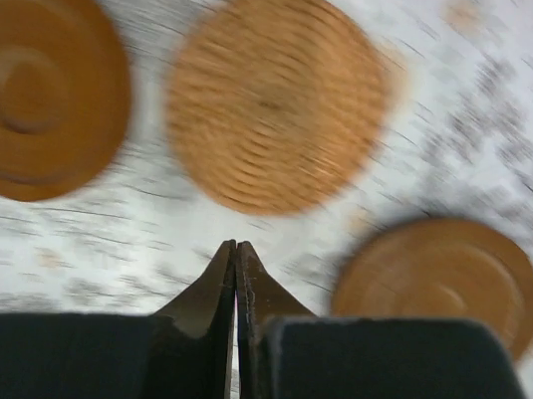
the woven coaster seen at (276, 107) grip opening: 0.11 metres.
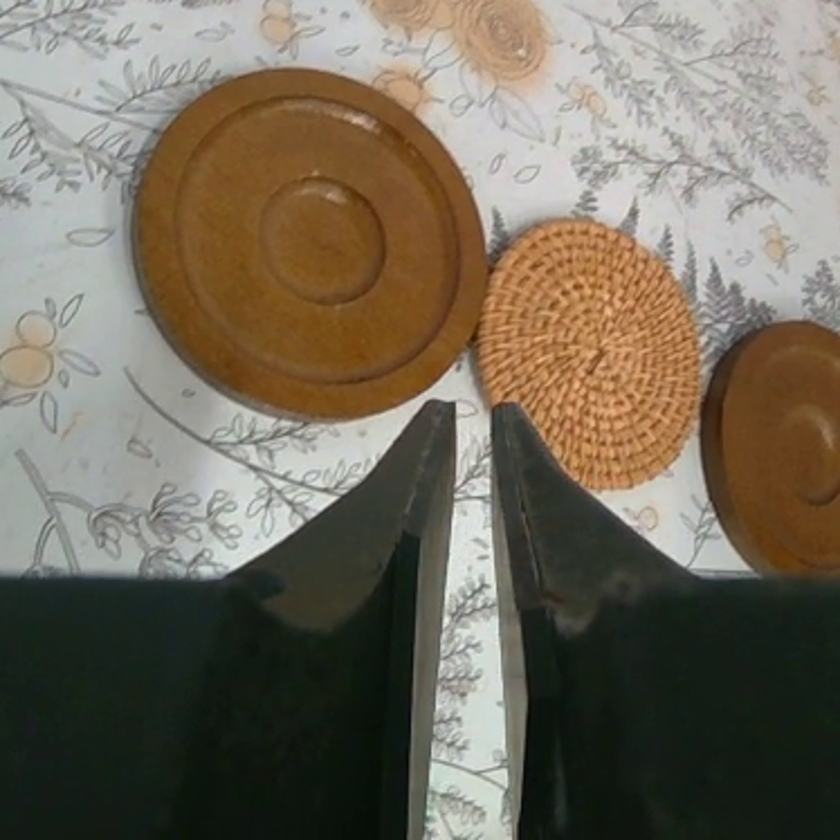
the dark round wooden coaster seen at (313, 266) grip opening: 0.11 metres.
